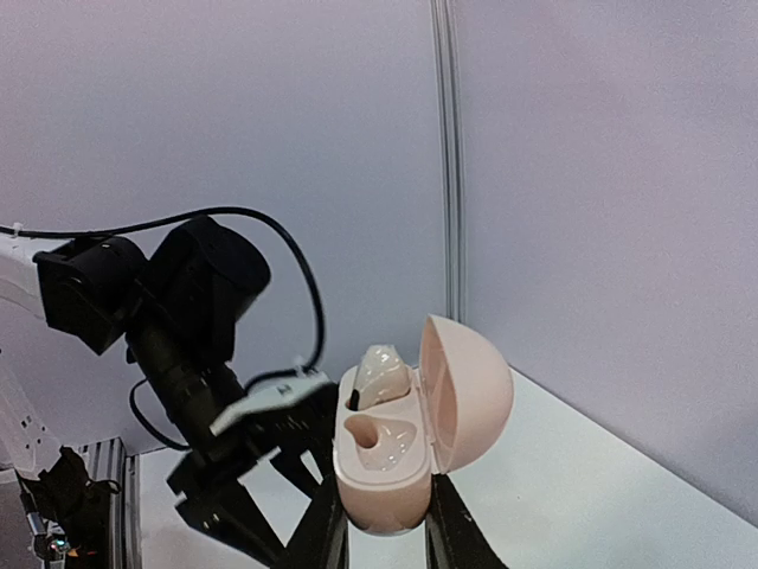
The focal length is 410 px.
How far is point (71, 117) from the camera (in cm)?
43.9
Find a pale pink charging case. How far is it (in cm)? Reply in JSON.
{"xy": [396, 443], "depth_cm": 7.7}
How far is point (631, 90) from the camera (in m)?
0.402
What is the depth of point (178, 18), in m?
0.465
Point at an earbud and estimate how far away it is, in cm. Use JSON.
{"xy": [383, 379], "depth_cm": 9.0}
